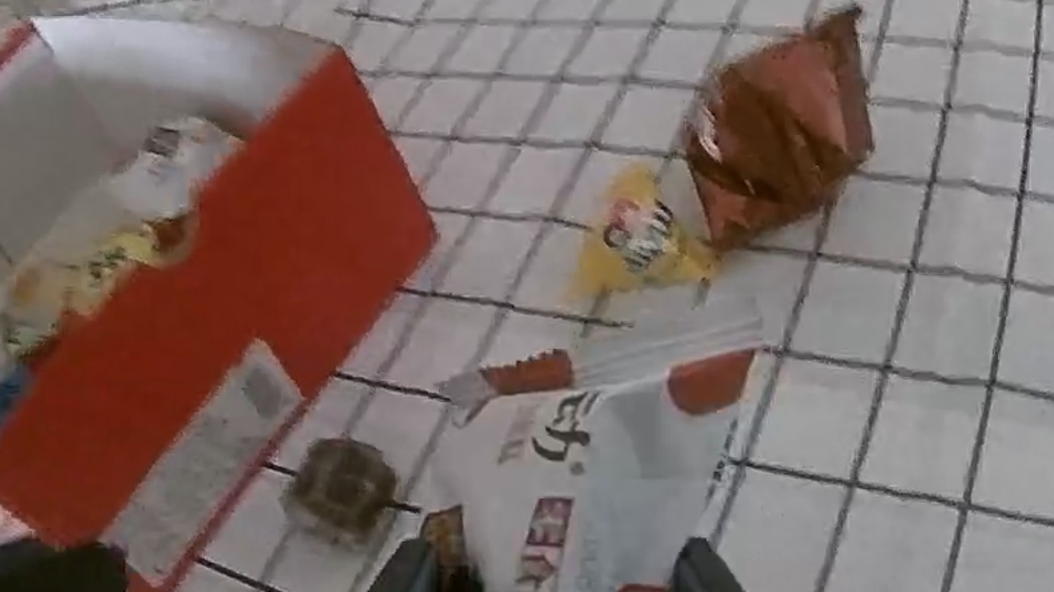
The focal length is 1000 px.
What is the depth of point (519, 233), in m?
0.42
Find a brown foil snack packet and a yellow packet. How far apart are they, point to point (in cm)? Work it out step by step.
Brown foil snack packet: pixel (775, 139), depth ≈ 34.7 cm
Yellow packet: pixel (633, 247), depth ≈ 36.4 cm
Difference in the image plane ≈ 6.3 cm
Depth difference = 36.4 - 34.7 = 1.7 cm
Straight-line distance = sqrt(difference in the image plane^2 + depth difference^2) = sqrt(6.3^2 + 1.7^2) = 6.5 cm
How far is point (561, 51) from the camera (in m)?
0.49
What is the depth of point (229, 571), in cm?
34.9
